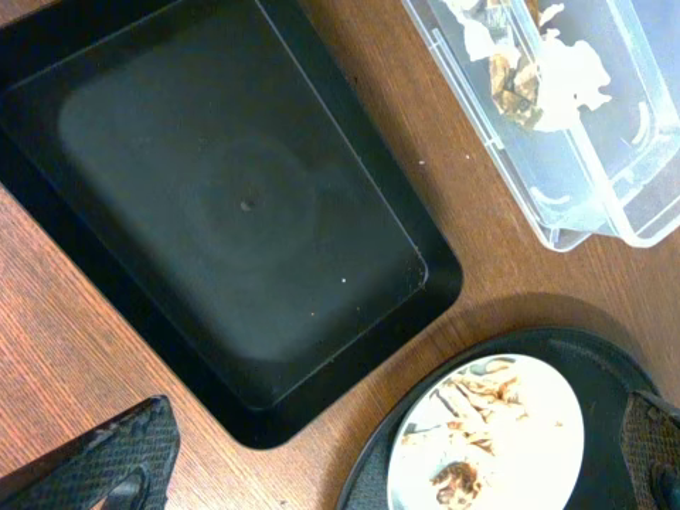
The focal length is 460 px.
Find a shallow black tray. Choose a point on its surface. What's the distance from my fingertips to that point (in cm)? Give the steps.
Where the fingertips would meet: pixel (400, 418), depth ≈ 9.5 cm
Shallow black tray: pixel (157, 115), depth ≈ 27.9 cm
Forward = object depth - fingertip depth = 27.9 - 9.5 = 18.4 cm
Right of the fingertips ≈ -15.0 cm
Down from the fingertips ≈ -11.9 cm
Distance = √(forward² + right² + down²) = √(18.4² + (-15.0)² + (-11.9)²) = 26.6 cm
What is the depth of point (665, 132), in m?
0.43
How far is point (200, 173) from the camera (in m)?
0.29
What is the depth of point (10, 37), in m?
0.22
